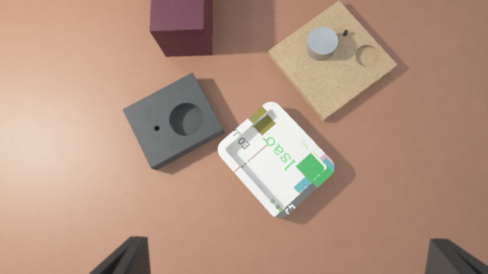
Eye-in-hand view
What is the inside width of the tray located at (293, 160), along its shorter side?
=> 65mm
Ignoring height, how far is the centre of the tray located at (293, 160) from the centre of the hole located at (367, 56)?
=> 150mm
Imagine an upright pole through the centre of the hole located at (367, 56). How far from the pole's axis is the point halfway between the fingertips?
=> 208mm
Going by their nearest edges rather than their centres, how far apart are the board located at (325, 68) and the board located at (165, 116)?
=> 84mm
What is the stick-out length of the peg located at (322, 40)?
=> 17mm
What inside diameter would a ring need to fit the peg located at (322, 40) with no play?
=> 31mm
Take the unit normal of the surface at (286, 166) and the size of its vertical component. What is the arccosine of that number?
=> 0°
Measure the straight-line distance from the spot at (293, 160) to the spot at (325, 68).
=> 107mm
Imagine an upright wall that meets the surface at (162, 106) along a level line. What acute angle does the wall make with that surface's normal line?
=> 0°
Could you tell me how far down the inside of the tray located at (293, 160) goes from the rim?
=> 11mm
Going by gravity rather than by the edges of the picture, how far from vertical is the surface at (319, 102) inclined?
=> 90°
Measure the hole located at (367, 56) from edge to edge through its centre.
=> 26mm
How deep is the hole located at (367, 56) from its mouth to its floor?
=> 5mm
